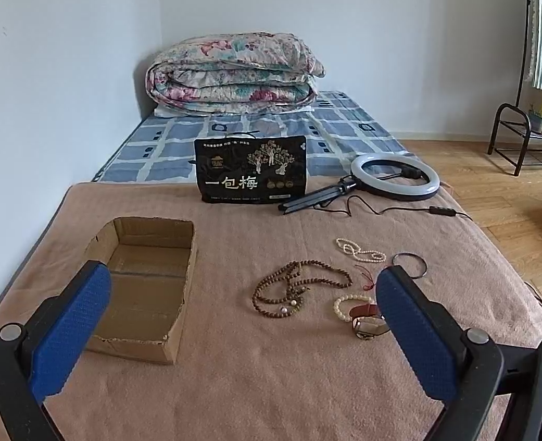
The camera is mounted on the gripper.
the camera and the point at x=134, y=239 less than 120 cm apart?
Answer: yes
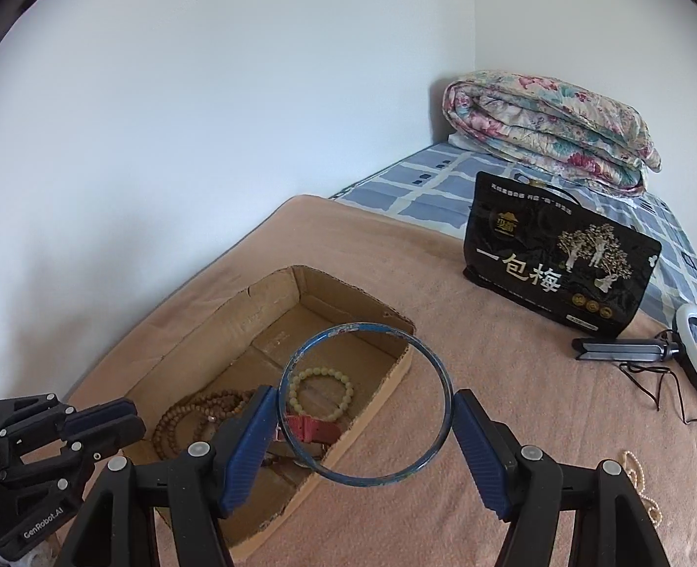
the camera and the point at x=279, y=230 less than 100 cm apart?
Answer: yes
